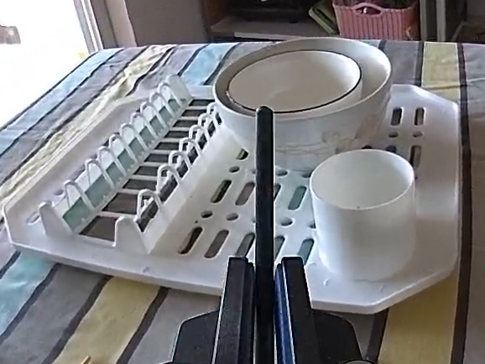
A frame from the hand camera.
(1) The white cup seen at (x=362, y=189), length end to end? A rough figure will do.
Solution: 9 centimeters
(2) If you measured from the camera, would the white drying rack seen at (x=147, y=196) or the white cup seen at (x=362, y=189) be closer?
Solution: the white cup
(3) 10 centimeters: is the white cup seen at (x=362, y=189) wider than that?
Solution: no
